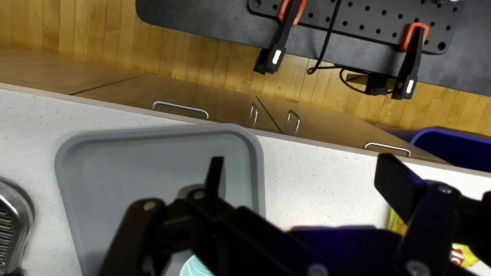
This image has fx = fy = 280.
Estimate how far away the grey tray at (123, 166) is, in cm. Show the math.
True size ~ 31.2 cm
Edges: (65, 210), (263, 157)
Apparent size = sqrt((263 - 65)**2 + (210 - 157)**2) = 205 px
Depth = focal length * true size / apparent size = 280 * 31.2 / 205 = 42.6 cm
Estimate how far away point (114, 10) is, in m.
1.118
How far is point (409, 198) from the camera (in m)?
0.129
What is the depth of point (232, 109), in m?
0.673
